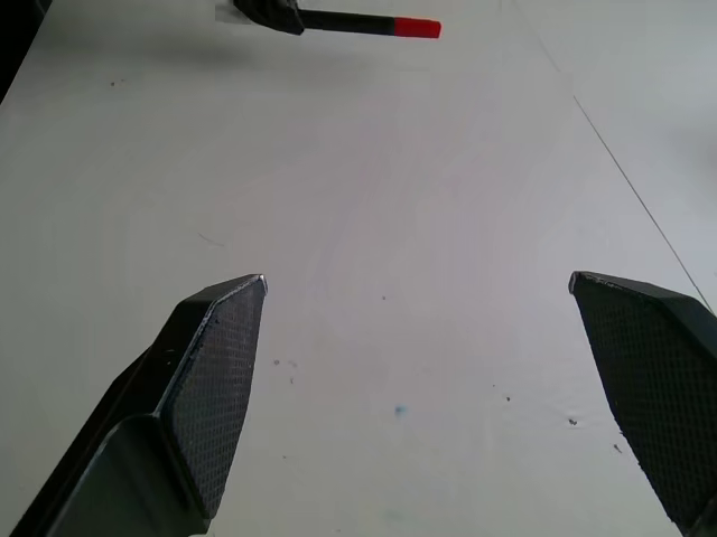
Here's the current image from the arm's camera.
**Question:** Find the difference in distance from the camera, the spot at [430, 457] versus the spot at [681, 470].
**Answer:** 110 millimeters.

**Question:** i need the depth for the spot at [206, 385]
**Answer:** 70 millimeters.

**Question:** How far from the camera would you say the spot at [245, 340] is?
**Answer:** 89 millimeters.

**Question:** How far back from the lens is the spot at [242, 238]?
**Answer:** 231 millimeters.

**Question:** distance from camera to the spot at [667, 236]?
**Answer:** 282 millimeters.

**Question:** Compute the depth of the spot at [145, 355] in camera coordinates.
**Answer:** 66 millimeters.

**Question:** What is the direct line distance between the spot at [245, 340] and the spot at [145, 355]?
**Answer:** 26 millimeters.

